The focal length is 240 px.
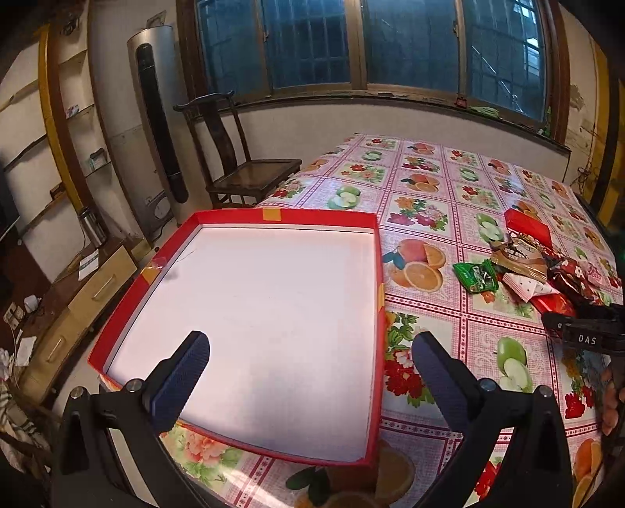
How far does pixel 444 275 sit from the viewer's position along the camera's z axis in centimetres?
24.7

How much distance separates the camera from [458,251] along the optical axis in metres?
0.277

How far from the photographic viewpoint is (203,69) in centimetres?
126.3

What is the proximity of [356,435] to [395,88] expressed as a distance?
1.579m

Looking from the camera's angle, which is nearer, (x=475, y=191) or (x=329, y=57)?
(x=475, y=191)

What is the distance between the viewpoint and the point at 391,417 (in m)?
0.146

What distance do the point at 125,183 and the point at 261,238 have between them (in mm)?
1630

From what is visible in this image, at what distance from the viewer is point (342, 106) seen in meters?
1.235

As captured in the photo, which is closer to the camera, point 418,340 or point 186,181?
point 418,340

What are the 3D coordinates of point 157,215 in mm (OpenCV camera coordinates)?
(-1194, -372, 1566)

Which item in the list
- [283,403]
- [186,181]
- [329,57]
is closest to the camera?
[283,403]

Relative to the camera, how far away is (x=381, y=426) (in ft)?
0.466

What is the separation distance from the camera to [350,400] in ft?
0.538

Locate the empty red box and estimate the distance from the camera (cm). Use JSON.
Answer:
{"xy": [249, 309], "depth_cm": 24.2}

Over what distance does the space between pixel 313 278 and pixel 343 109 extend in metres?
1.375

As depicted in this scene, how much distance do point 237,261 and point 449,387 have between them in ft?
0.888

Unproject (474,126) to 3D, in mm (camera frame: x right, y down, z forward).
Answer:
(878, -735, 915)

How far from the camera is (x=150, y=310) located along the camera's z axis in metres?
0.237
